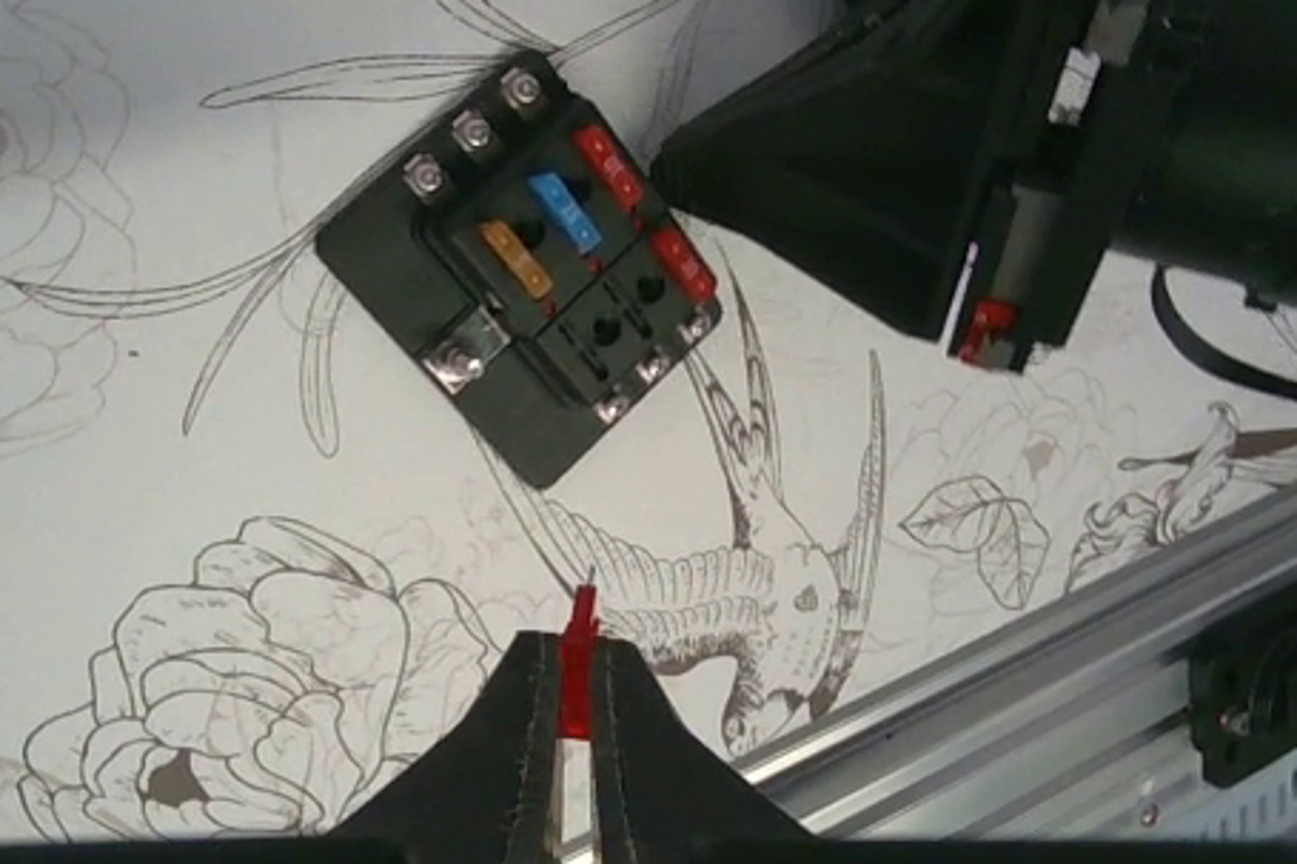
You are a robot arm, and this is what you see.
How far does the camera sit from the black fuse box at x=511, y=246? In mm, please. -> 252 mm
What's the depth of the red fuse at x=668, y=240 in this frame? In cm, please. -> 27 cm
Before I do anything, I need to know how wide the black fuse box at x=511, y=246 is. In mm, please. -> 81 mm
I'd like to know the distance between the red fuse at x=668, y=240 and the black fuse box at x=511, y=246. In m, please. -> 0.04 m
